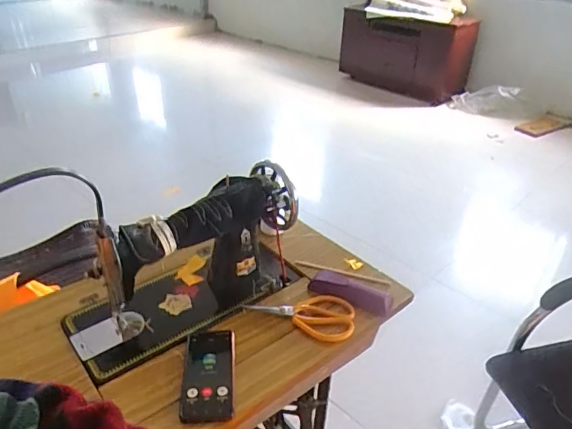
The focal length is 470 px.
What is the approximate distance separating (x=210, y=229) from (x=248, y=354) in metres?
0.210

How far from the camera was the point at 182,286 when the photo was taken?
2.836 ft

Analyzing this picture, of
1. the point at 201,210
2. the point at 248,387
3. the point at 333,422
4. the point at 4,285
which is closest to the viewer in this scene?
the point at 248,387

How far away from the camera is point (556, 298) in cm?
112.6

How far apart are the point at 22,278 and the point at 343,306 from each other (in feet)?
2.592

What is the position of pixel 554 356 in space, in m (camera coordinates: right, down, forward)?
(0.639, 0.339, 1.146)

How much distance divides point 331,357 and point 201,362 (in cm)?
20.6

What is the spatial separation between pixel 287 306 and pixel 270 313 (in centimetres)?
3.3

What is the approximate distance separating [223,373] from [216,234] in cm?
21.9

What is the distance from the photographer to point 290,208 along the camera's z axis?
2.790 ft

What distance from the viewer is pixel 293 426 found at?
3.635 ft

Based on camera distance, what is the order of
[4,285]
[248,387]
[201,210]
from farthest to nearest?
[4,285] → [201,210] → [248,387]

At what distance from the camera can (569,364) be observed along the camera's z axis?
44.09 inches

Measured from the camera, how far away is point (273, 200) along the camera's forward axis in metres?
0.807

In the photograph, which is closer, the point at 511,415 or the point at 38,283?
the point at 38,283

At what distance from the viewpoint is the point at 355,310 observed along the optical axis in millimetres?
822

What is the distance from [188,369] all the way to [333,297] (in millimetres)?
281

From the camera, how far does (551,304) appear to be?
1.129 meters

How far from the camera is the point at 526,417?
1075 mm

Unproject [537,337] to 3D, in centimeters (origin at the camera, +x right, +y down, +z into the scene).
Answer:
(61.1, 30.1, 116.9)

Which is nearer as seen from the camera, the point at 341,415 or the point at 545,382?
the point at 545,382

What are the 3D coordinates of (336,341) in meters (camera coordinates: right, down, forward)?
(0.082, 0.207, 0.771)

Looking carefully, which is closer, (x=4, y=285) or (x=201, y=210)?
(x=201, y=210)
